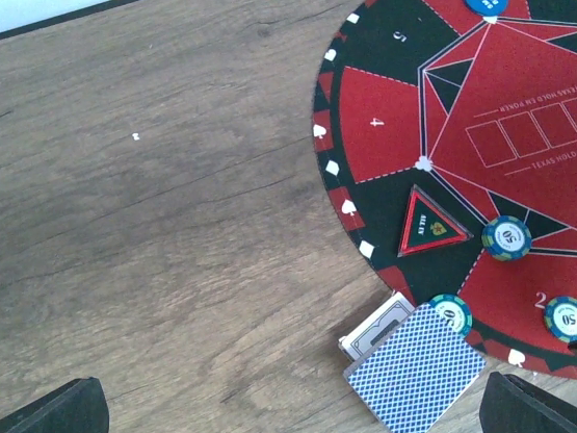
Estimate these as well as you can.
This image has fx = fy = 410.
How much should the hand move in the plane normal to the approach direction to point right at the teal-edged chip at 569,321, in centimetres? right 23.5 cm, down 12.5 cm
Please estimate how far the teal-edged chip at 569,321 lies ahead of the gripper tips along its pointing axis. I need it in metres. 0.215 m
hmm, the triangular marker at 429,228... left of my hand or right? right
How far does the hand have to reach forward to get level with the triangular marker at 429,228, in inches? 10.5 in
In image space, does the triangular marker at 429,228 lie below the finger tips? no
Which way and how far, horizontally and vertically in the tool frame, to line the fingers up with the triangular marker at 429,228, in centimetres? right 12.2 cm, down 6.2 cm
